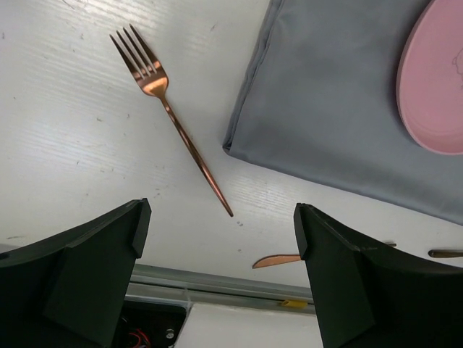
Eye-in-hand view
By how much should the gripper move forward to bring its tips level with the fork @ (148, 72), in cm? 14.5 centimeters more.
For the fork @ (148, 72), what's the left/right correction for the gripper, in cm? Something like 6.8 centimeters left.
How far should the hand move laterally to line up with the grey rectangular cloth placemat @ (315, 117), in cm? Roughly 9.3 centimeters right.
